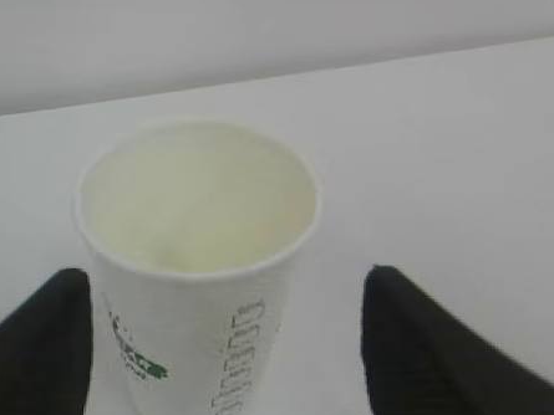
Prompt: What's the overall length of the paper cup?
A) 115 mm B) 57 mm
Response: A

